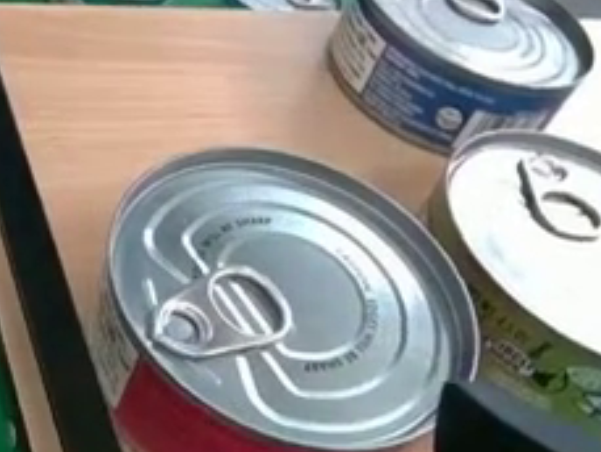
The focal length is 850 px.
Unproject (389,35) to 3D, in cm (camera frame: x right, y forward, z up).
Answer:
(2.7, 29.7, 6.2)

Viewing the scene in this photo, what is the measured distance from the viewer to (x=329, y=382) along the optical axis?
178 millimetres

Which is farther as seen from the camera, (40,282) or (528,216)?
(528,216)

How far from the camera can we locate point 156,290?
17.8 cm

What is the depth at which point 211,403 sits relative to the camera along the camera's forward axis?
0.163 metres

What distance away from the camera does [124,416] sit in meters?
0.177

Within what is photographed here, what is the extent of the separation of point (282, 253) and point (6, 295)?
0.068m

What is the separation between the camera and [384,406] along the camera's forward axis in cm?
17.9

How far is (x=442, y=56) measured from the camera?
29.2cm

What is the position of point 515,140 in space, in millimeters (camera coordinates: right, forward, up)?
(61, 271, 24)

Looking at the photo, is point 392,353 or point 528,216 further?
point 528,216

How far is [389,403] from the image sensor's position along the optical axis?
18.0 cm

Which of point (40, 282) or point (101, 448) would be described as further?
point (40, 282)

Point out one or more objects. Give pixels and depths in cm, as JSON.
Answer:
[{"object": "red-sided tin", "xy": [284, 329], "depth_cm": 18.4}]

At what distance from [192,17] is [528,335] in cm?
17.1

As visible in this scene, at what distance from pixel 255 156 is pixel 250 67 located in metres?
0.095

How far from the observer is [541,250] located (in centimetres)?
23.6

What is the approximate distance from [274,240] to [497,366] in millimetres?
66
